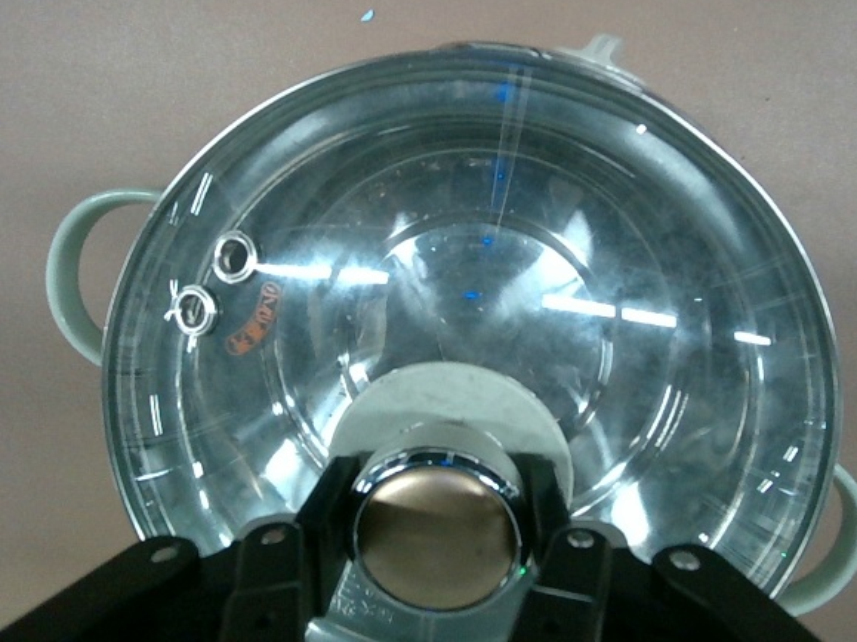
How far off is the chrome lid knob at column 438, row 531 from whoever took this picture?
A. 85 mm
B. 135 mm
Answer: B
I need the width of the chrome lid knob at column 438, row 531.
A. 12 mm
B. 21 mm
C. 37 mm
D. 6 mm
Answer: C
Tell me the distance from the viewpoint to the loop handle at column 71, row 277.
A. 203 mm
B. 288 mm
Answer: A
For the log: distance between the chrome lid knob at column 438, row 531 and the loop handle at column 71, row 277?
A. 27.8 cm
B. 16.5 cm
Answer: B
